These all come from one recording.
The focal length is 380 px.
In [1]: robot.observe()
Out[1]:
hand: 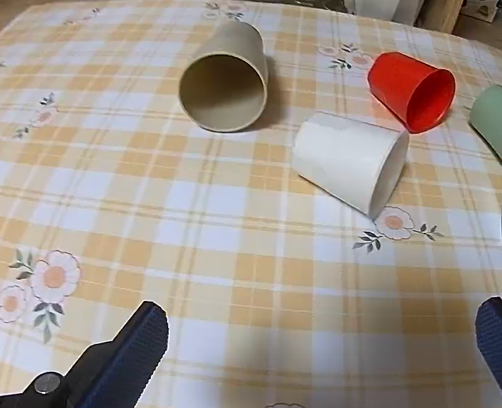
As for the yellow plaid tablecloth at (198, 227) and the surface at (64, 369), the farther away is the yellow plaid tablecloth at (198, 227).
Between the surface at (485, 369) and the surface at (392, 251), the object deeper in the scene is the surface at (392, 251).
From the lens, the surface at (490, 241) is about 25.5 centimeters away.
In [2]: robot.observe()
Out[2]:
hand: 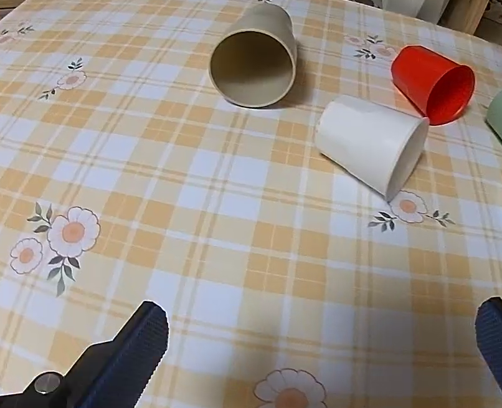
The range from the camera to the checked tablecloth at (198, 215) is 25.6 centimeters.
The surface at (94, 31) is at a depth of 39.8 centimeters.
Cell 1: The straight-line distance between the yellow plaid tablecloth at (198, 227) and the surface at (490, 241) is 22.0 centimeters.
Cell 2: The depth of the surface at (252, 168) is 28.3 centimeters.
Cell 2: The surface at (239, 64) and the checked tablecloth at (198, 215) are 14.6 centimeters apart.
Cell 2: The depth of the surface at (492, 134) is 33.5 centimeters.
